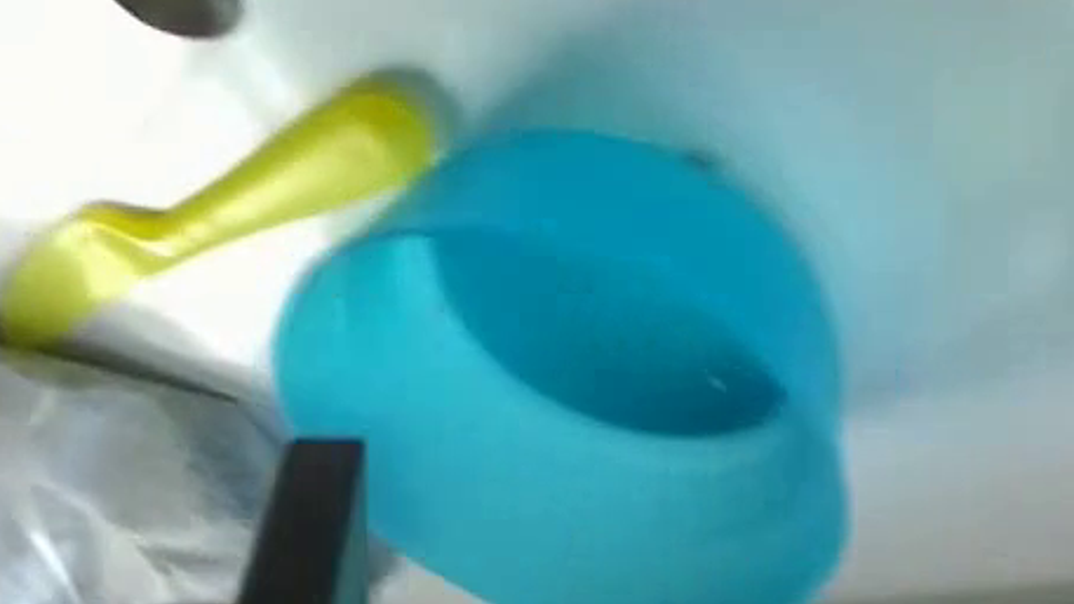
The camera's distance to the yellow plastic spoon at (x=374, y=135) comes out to 36 centimeters.
